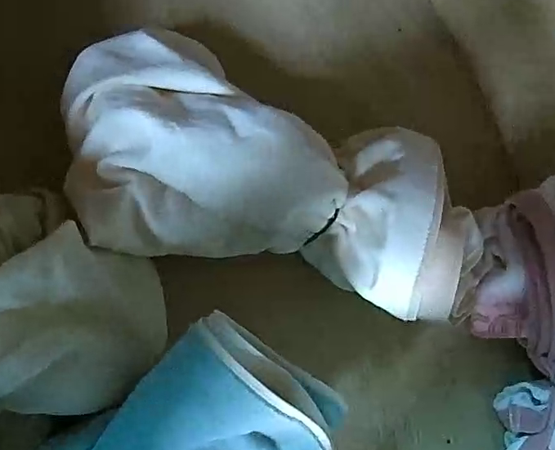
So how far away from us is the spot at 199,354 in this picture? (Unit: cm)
9.1 cm
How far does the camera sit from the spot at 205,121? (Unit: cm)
11.3 cm
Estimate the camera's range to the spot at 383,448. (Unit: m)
0.148 m
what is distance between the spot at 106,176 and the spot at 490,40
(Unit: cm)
19.1 cm
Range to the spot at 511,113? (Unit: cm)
21.0 cm
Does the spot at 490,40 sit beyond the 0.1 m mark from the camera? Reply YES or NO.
YES
